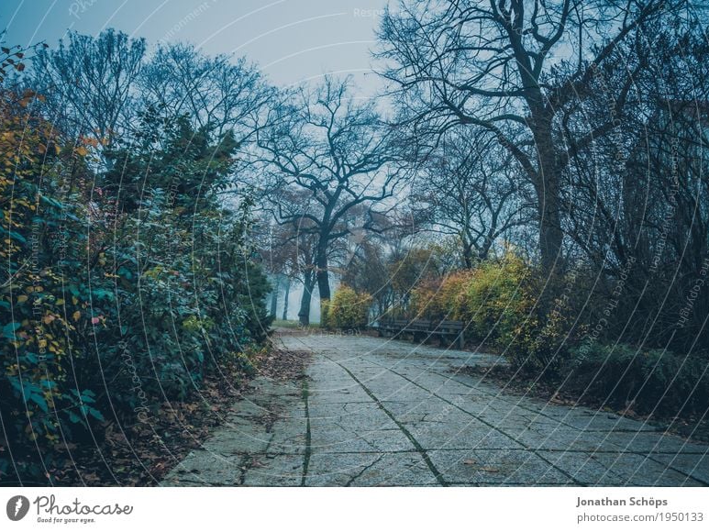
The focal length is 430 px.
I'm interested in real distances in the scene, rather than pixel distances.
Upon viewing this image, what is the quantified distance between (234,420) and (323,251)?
3.88 metres

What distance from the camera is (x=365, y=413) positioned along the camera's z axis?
3738 mm

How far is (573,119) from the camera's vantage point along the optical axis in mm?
4486

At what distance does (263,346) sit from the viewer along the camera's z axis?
7.97 m

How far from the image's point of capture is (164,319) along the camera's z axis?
3.01m

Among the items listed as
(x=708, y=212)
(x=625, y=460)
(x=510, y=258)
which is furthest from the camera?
(x=510, y=258)

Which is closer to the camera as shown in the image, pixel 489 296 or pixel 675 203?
pixel 675 203

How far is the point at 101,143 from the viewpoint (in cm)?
258

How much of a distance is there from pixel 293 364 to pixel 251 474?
4.69 meters

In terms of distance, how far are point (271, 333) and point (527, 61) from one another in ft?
22.7

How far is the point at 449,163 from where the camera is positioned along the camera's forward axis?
8193 millimetres

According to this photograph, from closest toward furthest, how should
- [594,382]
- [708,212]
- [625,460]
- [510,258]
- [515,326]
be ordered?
[625,460], [708,212], [594,382], [515,326], [510,258]

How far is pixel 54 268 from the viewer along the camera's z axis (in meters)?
2.26

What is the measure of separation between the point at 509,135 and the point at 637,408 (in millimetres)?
5006

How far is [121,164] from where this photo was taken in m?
3.91

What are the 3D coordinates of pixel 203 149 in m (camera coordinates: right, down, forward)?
(-1.63, -1.26, 4.67)

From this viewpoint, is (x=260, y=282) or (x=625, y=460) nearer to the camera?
(x=625, y=460)

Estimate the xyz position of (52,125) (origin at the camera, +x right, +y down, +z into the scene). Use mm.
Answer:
(-1541, -719, 2222)

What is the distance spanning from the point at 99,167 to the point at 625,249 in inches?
181

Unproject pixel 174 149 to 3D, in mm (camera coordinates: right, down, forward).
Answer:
(-1687, -1098, 4084)

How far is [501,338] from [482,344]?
291 cm

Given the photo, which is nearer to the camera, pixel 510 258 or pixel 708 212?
pixel 708 212

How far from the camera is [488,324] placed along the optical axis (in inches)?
317
